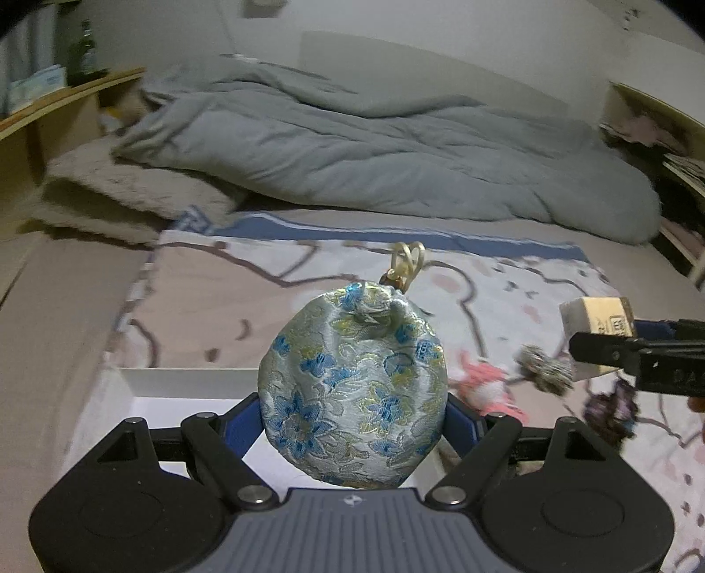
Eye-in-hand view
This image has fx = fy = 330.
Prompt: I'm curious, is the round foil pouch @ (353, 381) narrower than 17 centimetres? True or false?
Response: true

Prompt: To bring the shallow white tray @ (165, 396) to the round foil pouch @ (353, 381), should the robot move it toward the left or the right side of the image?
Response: right

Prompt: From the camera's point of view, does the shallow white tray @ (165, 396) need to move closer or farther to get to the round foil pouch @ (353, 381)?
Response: closer

